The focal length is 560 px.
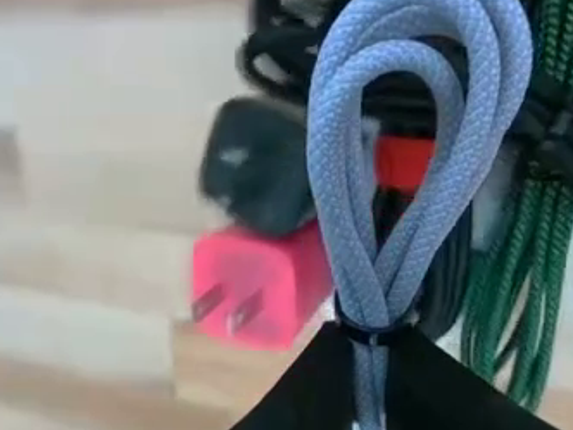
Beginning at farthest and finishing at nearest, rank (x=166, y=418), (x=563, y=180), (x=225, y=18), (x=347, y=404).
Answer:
1. (x=166, y=418)
2. (x=225, y=18)
3. (x=563, y=180)
4. (x=347, y=404)

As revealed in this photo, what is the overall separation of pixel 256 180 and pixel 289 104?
0.070 feet

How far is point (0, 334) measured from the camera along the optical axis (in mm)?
327

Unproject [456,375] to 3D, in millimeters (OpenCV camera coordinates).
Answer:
(25, 23, 78)

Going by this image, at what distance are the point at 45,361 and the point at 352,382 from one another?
281 mm

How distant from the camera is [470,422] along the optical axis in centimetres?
6.4

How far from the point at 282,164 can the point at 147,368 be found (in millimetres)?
181

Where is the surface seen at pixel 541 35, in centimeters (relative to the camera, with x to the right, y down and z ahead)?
(6.5, -4.6, 14.1)

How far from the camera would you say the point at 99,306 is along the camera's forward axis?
0.947ft

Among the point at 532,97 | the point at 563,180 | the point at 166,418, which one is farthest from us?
the point at 166,418

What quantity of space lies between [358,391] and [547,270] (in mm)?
108

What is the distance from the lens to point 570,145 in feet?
0.402

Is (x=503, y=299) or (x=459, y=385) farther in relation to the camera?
(x=503, y=299)

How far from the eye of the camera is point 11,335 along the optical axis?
0.323 m

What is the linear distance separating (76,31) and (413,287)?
0.694ft

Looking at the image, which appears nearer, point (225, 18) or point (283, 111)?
point (283, 111)

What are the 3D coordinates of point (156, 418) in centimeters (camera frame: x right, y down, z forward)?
(-6.8, 10.7, 29.2)

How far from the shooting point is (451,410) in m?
0.067

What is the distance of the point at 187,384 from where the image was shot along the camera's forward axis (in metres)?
0.277

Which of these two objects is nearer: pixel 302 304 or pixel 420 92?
pixel 420 92

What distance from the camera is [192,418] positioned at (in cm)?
28.1

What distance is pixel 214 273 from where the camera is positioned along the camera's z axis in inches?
6.33

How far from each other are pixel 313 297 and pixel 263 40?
71 mm
